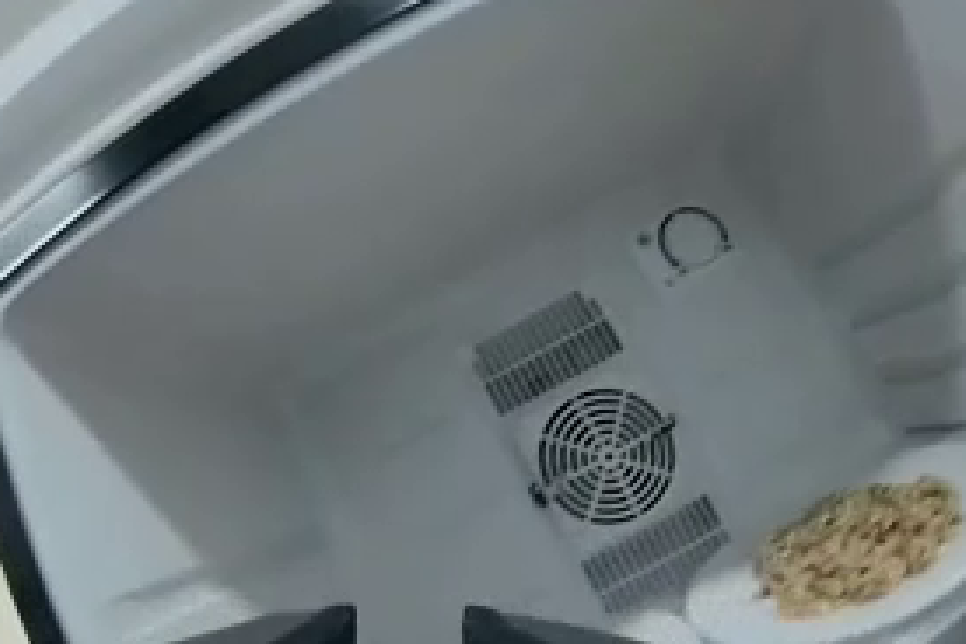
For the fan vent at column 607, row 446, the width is 8cm.
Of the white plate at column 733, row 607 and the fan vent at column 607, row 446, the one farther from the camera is the fan vent.
